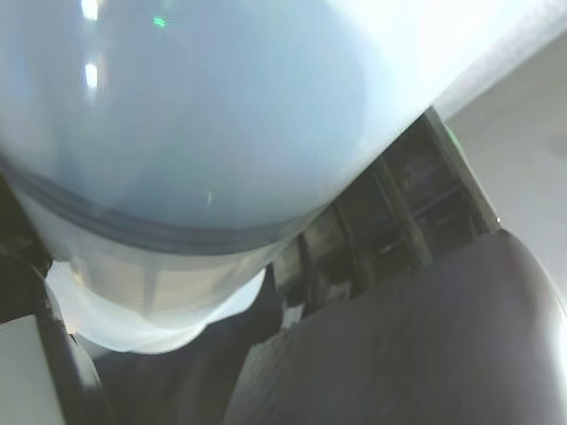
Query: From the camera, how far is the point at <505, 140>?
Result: Close to 401 mm.
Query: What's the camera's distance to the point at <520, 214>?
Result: Looks like 421 mm.
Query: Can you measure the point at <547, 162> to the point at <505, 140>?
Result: It's about 51 mm.
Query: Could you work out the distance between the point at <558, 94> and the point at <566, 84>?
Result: Estimated: 11 mm.
